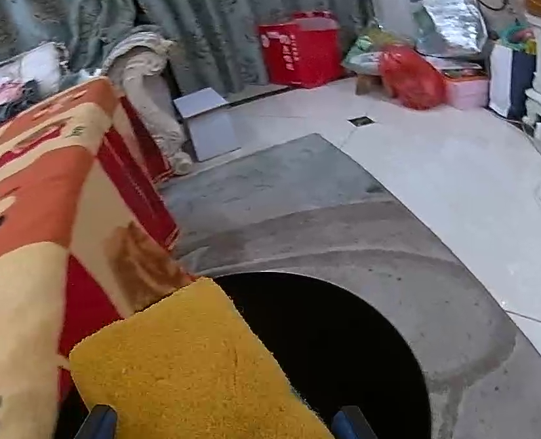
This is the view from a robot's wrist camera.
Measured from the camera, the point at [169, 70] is 1.9 m away.
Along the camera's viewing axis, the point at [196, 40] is 1.9 m out.
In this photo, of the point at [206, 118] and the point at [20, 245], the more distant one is the point at [206, 118].
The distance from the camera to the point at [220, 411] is 0.1 m.
